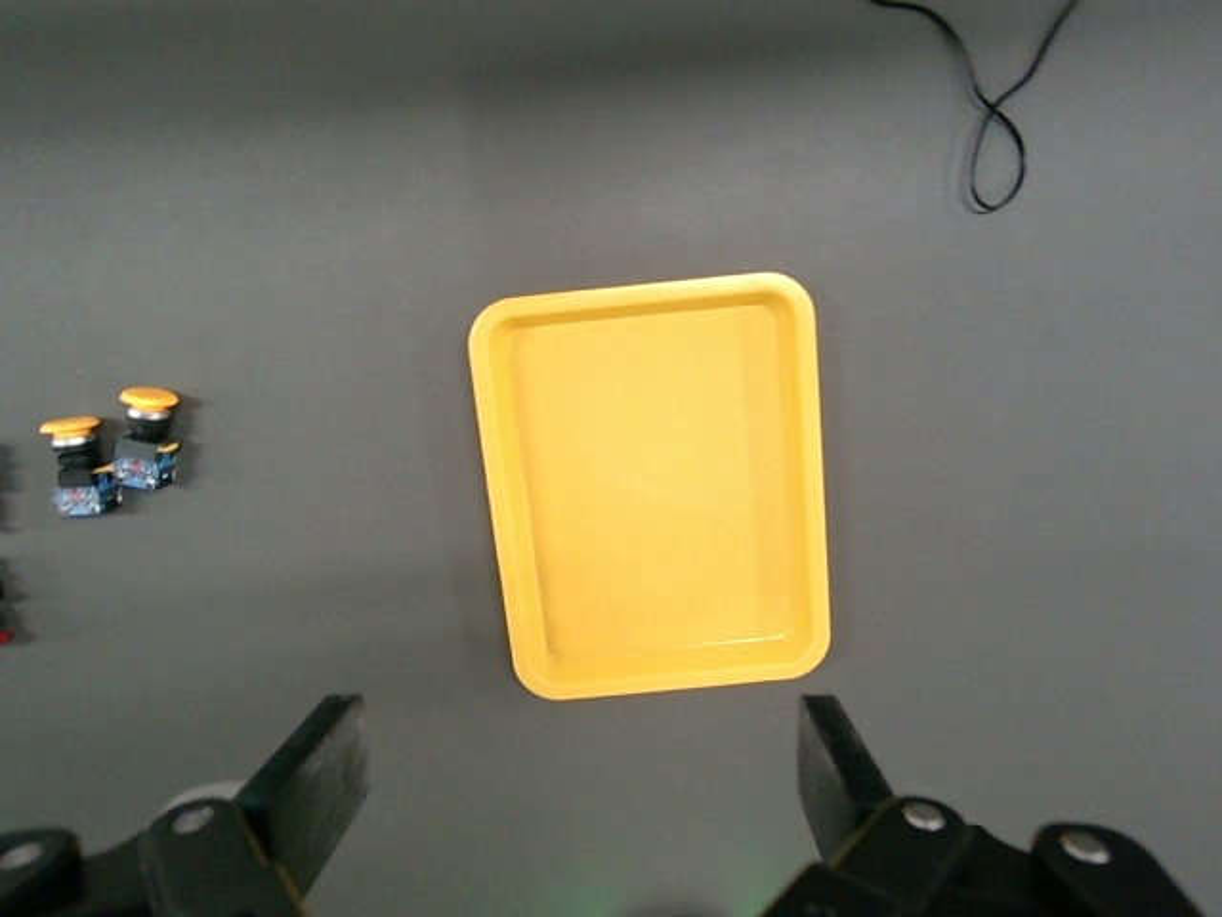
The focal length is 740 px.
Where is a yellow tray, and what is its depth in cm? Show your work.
Pixel: (646, 411)
Endpoints: (637, 287), (675, 688)
Span in the image = sqrt((675 - 637)^2 + (688 - 287)^2) = 403 px
True span ≈ 33.3 cm
Distance from the camera = focal length * true span / span in the image = 740 * 33.3 / 403 = 61.1 cm
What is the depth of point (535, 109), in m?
0.563
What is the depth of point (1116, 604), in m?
0.634
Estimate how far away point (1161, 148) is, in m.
0.563
